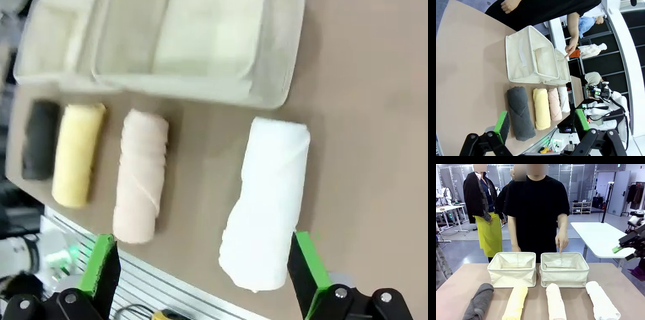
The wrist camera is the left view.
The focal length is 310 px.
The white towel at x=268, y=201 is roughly 77 mm across.
